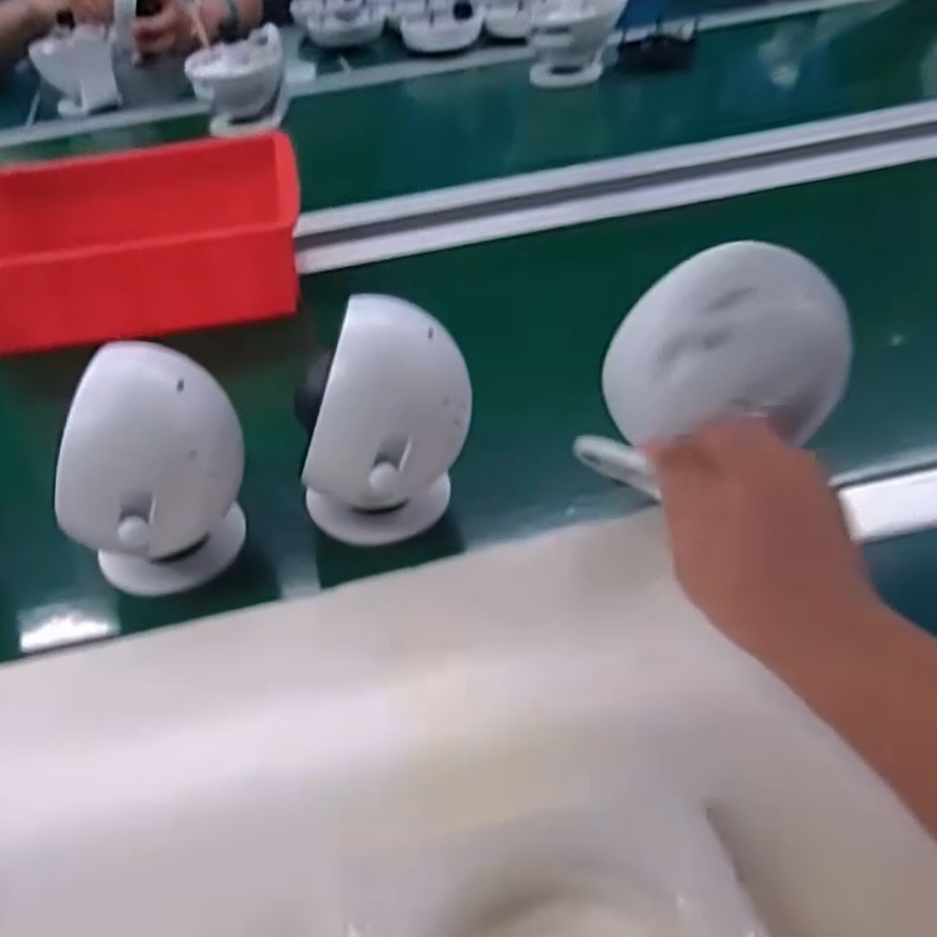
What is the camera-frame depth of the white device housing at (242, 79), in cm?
93.6
